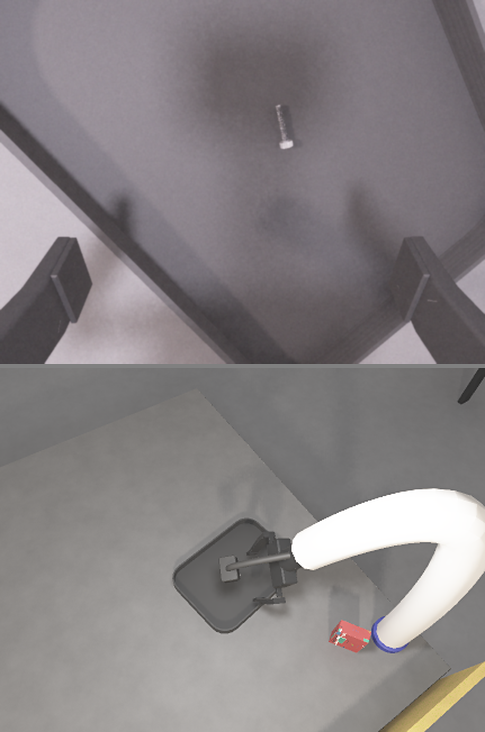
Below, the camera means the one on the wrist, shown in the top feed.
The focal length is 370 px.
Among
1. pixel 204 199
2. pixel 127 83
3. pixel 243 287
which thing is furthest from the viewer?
pixel 243 287

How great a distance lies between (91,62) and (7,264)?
4.37 inches

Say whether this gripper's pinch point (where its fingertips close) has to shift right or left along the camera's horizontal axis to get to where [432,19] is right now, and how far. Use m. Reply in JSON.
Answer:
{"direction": "right", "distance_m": 0.110}

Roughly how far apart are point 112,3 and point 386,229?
0.20 m

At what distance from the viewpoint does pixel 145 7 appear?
0.567 ft

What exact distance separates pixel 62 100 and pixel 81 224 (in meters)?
0.06

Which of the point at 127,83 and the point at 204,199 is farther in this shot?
the point at 204,199

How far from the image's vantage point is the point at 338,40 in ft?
0.66

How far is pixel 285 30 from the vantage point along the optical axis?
7.60 inches

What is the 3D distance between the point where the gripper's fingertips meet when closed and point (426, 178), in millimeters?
168

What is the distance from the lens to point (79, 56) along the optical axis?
0.562 ft

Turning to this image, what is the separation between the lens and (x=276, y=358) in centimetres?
24.9

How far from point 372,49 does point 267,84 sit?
2.52 inches

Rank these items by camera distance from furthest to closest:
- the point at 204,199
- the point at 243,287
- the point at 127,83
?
the point at 243,287
the point at 204,199
the point at 127,83

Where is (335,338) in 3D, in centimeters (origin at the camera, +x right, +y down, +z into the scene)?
(6.5, 10.9, 25.9)

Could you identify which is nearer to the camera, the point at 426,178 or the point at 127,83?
the point at 127,83

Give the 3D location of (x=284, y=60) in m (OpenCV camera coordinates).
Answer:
(0.022, -0.064, 0.197)

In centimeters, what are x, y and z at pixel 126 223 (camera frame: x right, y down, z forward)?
(-6.1, 2.2, 19.8)

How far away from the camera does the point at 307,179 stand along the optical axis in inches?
8.64

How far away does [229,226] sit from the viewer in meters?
0.21

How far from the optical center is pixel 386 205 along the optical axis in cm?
24.0

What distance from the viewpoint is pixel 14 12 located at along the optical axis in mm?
160

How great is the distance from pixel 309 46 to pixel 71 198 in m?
0.14

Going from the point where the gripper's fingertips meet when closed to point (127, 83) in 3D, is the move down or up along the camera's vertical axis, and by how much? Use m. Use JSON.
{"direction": "up", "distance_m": 0.075}

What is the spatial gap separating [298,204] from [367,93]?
0.07 meters

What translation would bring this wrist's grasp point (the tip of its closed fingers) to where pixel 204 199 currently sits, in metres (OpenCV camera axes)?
(-0.021, -0.018, 0.077)
